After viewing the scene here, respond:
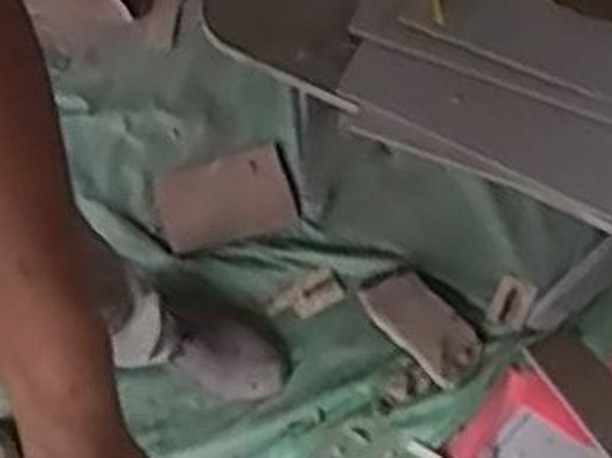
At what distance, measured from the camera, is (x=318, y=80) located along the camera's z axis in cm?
94.4

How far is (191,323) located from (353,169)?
32.2 cm

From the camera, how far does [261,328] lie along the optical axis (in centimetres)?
159.8

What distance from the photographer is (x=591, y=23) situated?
900mm

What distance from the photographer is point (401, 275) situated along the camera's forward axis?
5.205 ft

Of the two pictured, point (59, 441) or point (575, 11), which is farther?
point (575, 11)

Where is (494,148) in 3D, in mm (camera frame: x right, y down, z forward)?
(147, -63, 913)

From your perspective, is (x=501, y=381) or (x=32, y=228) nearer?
(x=32, y=228)

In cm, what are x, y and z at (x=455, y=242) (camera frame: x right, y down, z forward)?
(20.7, 1.8, 161.6)

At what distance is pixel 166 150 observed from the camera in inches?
64.66

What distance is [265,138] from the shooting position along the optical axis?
1638mm

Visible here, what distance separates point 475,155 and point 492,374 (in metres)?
0.701

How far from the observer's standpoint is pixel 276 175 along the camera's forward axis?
5.349 ft

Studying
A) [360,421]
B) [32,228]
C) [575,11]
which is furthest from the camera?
[360,421]

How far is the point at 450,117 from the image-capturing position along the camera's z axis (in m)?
0.915

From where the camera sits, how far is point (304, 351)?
5.217 feet

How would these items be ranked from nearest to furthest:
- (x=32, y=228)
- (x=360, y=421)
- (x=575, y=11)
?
(x=32, y=228) → (x=575, y=11) → (x=360, y=421)

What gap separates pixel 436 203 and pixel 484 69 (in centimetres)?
73.3

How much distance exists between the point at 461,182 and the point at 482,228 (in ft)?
0.243

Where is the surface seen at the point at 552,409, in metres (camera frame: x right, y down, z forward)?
(0.322, 0.236, 1.542)

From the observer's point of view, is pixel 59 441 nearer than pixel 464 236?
Yes

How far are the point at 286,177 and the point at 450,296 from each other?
0.281 meters

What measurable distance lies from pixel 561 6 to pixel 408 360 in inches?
29.81
